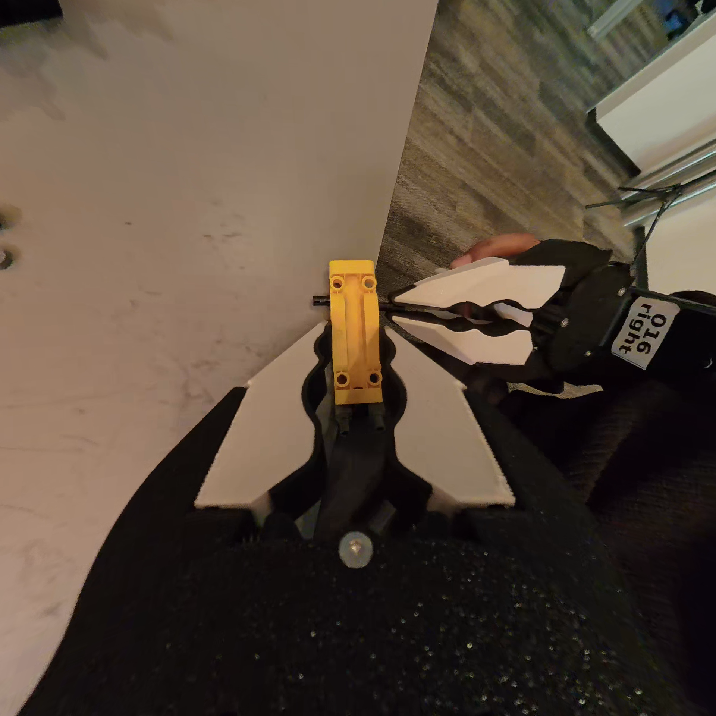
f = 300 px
**Estimate the camera's range to the surface at 595,48.
A: 83.4 centimeters
B: 245.2 centimeters
C: 48.6 centimeters
D: 143.0 centimeters**
B

**From the camera, how far is the surface at 43,597?
A: 5.2 centimeters
B: 17.2 centimeters
C: 2.8 centimeters
D: 9.4 centimeters**
D

**is the surface at 44,668 more distant from the lens than the surface at 602,134
A: No
B: Yes**
A

**Depth of the surface at 61,616 from the viewer?
A: 16.8 centimeters
B: 9.6 centimeters**
B

